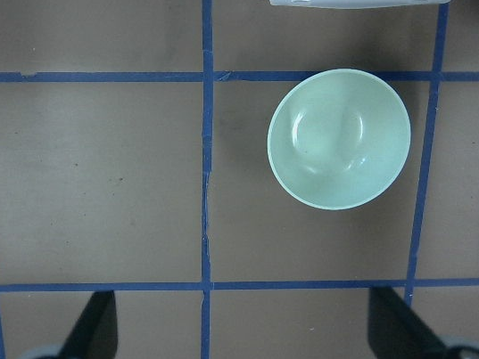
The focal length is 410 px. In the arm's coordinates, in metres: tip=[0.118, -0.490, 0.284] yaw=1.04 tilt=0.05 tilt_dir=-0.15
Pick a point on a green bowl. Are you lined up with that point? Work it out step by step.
Green bowl: pixel (338, 141)
Spot straight below the gripper: (215, 159)
Error right in the picture ≈ 0.132 m
Error up in the picture ≈ 0.017 m
Picture right, in the arm's axes = (cos(yaw), sin(yaw)) = (cos(1.04), sin(1.04)) = (0.506, 0.862)
Picture up, in the arm's axes = (-sin(yaw), cos(yaw)) = (-0.862, 0.506)
Move = error right × picture right + error up × picture up = 0.132 × (0.506, 0.862) + 0.017 × (-0.862, 0.506) = (0.052, 0.122) m
Goal = tip + move = (0.118, -0.490) + (0.052, 0.122) = (0.170, -0.368) m
Distance to move = √(0.052² + 0.122²) = 0.133 m
Lined up (within 0.02 m)? 0.133 ≥ 0.02, so no
